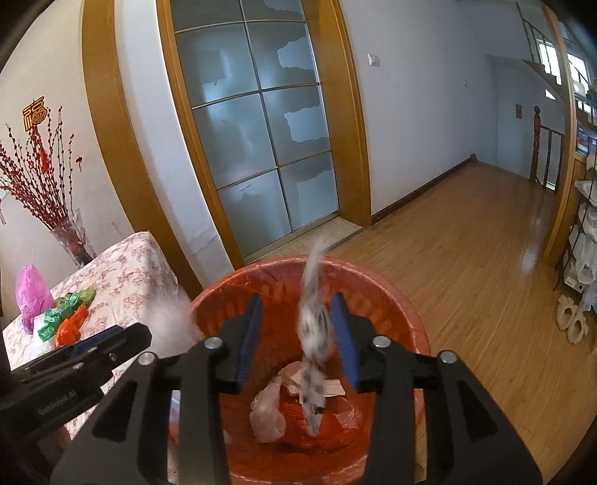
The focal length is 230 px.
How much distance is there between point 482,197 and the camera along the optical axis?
176.0cm

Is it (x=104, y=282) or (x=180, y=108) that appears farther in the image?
(x=180, y=108)

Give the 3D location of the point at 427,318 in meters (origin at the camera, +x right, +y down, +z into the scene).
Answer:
(0.639, 0.366, 0.945)

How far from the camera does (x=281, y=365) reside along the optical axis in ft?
1.269

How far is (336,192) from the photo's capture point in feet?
5.855

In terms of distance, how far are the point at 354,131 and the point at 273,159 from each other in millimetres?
550

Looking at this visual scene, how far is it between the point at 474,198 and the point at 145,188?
2623 millimetres

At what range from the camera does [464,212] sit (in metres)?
1.613

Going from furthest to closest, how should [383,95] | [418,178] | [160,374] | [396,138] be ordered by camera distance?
[418,178] > [396,138] > [383,95] > [160,374]

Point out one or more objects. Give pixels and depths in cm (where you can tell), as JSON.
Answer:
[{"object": "paw-print bag", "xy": [313, 336]}, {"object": "orange basket", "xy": [403, 310], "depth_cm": 20.5}]

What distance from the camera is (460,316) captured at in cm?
88.8

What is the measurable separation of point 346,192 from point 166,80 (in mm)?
1394

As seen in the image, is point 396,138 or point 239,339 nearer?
point 239,339

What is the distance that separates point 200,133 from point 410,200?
1.799 metres

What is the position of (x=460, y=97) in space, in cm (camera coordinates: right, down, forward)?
(205.6, -182.7, 186.8)

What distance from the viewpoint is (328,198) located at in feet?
5.805

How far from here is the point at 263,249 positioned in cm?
162.2

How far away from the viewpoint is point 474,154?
2588 mm
